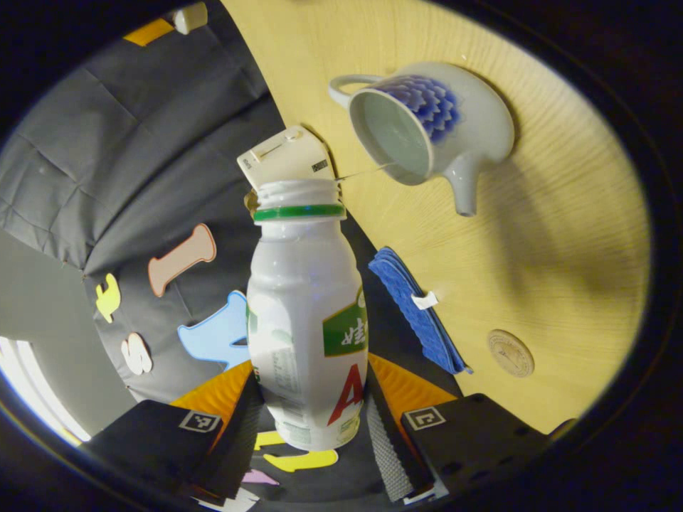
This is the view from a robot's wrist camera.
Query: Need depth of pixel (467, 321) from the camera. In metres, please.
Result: Its depth is about 0.299 metres.
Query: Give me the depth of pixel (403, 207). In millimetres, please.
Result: I'd say 296 millimetres.
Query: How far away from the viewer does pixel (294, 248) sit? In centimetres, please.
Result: Depth: 8.6 centimetres.
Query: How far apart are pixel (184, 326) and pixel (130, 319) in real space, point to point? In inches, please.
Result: roughly 12.9 inches
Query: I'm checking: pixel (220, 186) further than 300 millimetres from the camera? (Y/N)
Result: Y
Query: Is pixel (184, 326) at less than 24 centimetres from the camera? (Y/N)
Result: N
